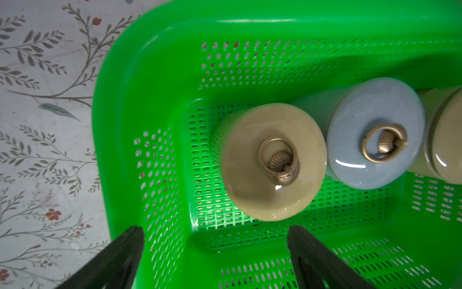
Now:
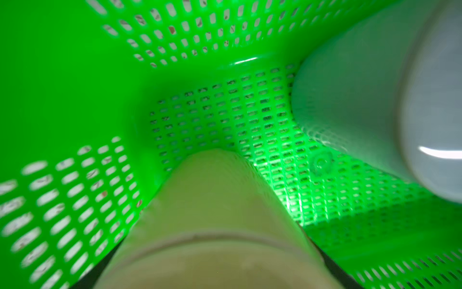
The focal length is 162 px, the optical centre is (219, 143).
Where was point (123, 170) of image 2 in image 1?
[170, 151]
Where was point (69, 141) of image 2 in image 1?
[156, 122]
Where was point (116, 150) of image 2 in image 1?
[169, 136]
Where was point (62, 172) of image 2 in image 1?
[152, 140]
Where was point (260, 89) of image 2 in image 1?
hidden
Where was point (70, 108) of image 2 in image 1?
[162, 102]
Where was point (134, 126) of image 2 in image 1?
[179, 122]
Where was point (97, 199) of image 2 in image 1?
[160, 165]
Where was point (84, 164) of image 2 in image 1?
[158, 139]
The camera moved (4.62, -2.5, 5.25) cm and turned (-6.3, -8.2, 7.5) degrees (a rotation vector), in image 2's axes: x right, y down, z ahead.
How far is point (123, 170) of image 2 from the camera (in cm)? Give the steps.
Match in image 1: (170, 151)
Lens distortion: small
With the camera's turn undone = (170, 151) rotated by (6.3, 8.2, -7.5) degrees = (195, 138)
Shift in x = 195 - 123 = 72 px
Pixels from centre = 195 - 219 = -24 px
Depth = (focal length × move right - pixels from centre × move ahead) / shift = (162 × 4.62 - (-24) × 5.25) / 72 = (748.44 - (-126)) / 72 = 874.44 / 72 = 12.1 cm
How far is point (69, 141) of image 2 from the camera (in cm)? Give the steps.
Match in image 1: (156, 122)
Lens distortion: small
With the camera's turn undone = (156, 122) rotated by (6.3, 8.2, -7.5) degrees = (177, 112)
Shift in x = 177 - 69 = 108 px
Pixels from centre = 177 - 219 = -42 px
Depth = (focal length × move right - pixels from centre × move ahead) / shift = (162 × 4.62 - (-42) × 5.25) / 108 = (748.44 - (-220.5)) / 108 = 968.94 / 108 = 9.0 cm
